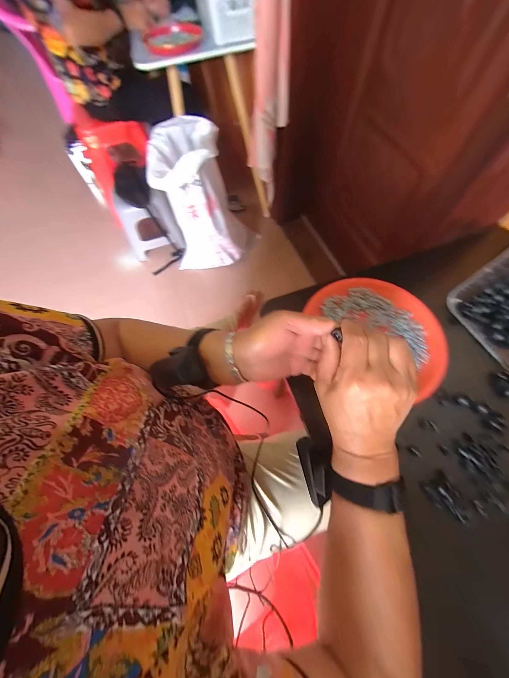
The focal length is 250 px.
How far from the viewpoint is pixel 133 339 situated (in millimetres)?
328

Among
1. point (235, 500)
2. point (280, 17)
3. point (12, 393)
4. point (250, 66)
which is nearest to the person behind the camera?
point (12, 393)

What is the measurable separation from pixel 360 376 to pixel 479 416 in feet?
0.838

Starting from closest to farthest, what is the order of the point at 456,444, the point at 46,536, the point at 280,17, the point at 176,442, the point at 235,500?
1. the point at 46,536
2. the point at 176,442
3. the point at 456,444
4. the point at 235,500
5. the point at 280,17

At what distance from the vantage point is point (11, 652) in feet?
0.380

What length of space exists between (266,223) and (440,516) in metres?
1.602

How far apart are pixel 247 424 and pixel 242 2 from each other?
5.108ft

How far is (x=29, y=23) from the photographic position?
3.506 ft

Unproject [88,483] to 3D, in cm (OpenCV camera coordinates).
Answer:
(-12.7, 11.0, 18.8)

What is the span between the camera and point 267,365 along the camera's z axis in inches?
10.63

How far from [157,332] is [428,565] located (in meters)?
0.549

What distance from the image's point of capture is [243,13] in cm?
86.9

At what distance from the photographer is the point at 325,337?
26.5cm

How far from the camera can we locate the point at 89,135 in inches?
45.60

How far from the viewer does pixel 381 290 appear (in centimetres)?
38.4

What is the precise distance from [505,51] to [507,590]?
3.108 ft

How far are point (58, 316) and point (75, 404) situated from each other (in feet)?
0.359

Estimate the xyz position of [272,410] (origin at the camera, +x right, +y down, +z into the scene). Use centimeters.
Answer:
(8.0, 31.5, 107.9)

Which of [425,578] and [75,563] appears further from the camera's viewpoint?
[425,578]

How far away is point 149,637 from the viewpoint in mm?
152

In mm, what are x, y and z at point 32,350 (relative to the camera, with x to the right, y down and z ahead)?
(-189, 10, 209)

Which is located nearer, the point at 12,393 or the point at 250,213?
the point at 12,393

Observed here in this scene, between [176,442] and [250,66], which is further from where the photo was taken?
[250,66]
